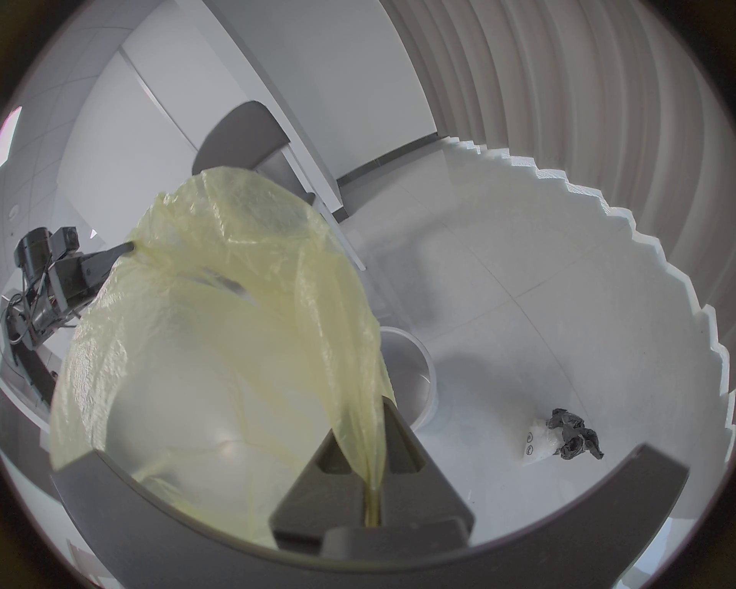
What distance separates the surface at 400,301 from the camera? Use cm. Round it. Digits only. 73
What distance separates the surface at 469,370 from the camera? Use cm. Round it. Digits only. 49
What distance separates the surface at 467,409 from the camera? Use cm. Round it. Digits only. 43
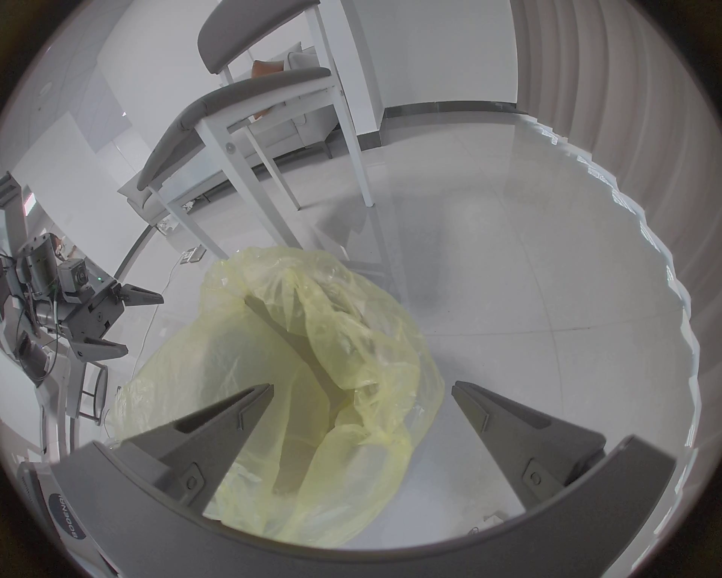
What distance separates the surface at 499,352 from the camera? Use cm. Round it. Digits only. 31
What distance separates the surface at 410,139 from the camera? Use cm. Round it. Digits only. 93
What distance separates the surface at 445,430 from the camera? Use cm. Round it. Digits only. 27
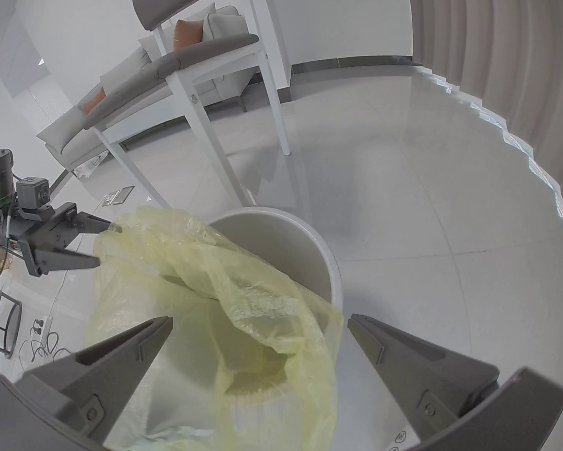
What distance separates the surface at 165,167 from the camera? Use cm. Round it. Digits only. 93
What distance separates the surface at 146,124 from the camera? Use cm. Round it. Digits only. 29
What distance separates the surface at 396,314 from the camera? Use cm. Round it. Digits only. 34
